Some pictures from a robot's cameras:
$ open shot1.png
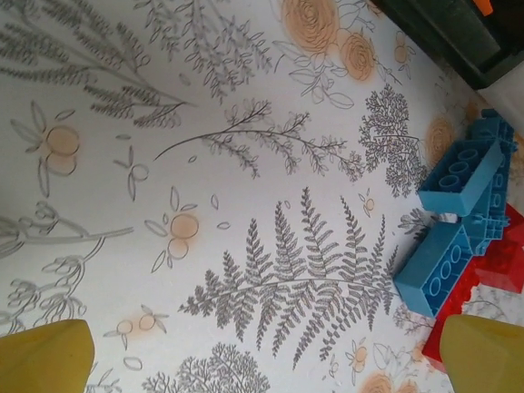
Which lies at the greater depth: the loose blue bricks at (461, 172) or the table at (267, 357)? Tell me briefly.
Probably the loose blue bricks.
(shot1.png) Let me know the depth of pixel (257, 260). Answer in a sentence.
Pixel (257, 260) sits about 17.9 centimeters away.
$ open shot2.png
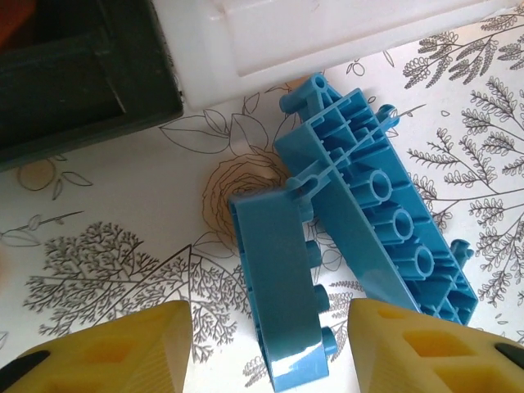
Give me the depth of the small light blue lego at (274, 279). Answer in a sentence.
It's 9.8 centimeters away.
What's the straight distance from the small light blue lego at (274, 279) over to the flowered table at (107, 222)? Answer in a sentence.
I get 6.6 centimeters.
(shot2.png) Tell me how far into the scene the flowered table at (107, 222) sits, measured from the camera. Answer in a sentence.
That's 11.7 centimeters.
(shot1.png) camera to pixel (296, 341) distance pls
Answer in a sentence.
I'd say 19.8 centimeters.
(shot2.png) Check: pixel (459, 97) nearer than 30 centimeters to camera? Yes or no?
yes
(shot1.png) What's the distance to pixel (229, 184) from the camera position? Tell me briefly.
16.7 centimeters, roughly.
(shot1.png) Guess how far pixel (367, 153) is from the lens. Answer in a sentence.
The depth is 22.3 centimeters.
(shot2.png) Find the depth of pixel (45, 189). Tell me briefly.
11.2 centimeters or so.
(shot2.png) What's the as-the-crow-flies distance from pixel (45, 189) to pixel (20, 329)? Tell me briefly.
Just about 5.2 centimeters.
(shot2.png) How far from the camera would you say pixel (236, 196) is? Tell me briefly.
Estimated at 10.8 centimeters.
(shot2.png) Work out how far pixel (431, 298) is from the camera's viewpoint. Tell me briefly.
Maybe 11.6 centimeters.
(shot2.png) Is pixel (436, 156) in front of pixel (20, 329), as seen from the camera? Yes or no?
no
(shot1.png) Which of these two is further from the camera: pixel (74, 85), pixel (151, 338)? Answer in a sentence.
The more distant is pixel (151, 338).
